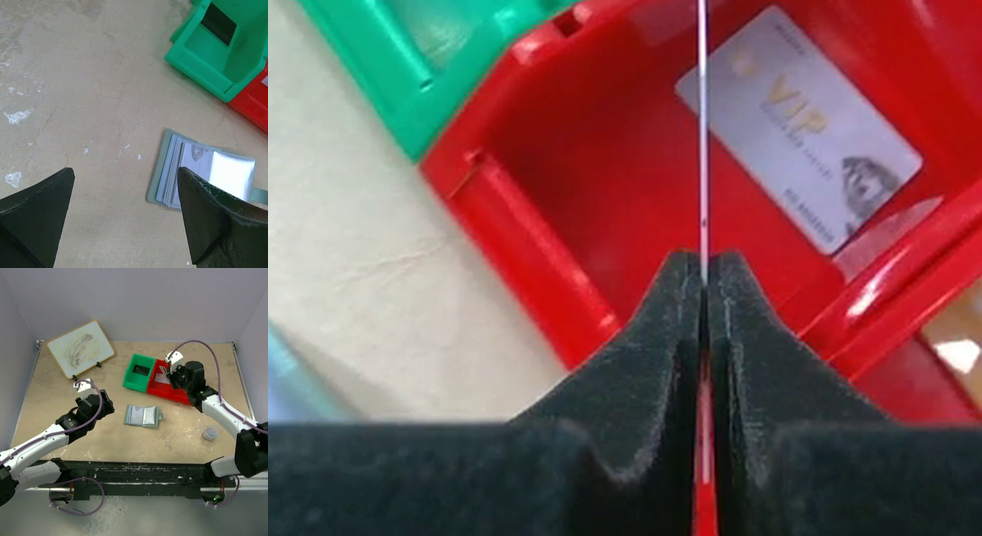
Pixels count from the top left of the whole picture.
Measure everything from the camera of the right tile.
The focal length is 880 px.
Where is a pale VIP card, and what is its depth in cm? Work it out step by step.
Location: (795, 130)
Edge pixels: (722, 46), (876, 210)
Size in the image = sqrt((876 - 722)^2 + (210 - 46)^2) = 225 px
Actual size ≈ 8.5 cm
Depth = focal length * actual size / size in the image = 880 * 8.5 / 225 = 33.2 cm
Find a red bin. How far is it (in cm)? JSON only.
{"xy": [587, 153], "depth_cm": 31.8}
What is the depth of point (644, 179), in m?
0.319
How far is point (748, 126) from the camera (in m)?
0.331
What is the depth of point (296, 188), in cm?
30.0
